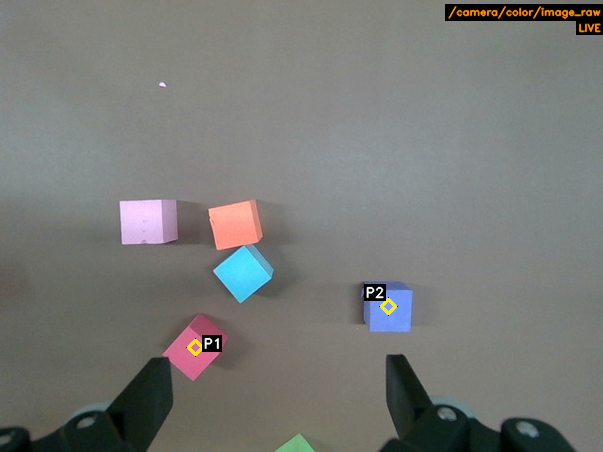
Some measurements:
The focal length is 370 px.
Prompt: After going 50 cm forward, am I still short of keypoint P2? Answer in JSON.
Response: {"result": false}

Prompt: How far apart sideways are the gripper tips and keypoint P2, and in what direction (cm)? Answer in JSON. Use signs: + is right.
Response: {"right_cm": 13.4}

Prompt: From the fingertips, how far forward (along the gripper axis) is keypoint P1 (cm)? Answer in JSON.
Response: {"result_cm": 34.7}

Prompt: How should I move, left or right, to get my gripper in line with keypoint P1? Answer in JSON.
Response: {"result": "left"}

